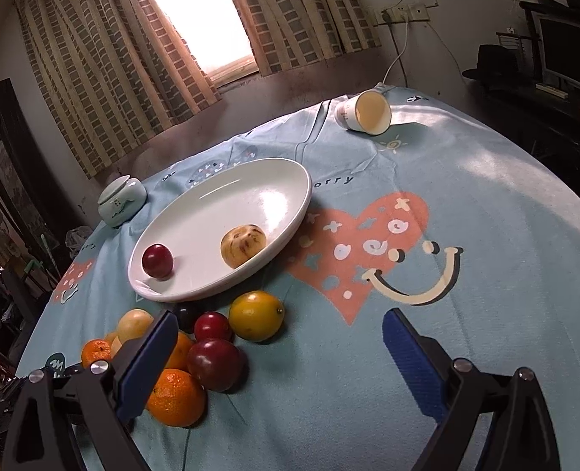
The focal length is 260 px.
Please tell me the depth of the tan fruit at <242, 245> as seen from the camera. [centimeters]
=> Roughly 22.9 centimeters
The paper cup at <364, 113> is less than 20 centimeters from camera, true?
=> No
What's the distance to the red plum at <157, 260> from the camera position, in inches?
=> Roughly 10.7 inches
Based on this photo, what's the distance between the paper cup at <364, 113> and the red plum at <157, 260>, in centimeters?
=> Roughly 35.4 centimeters
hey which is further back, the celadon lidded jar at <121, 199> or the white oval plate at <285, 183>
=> The celadon lidded jar
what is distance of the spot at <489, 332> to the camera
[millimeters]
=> Roughly 120 millimeters
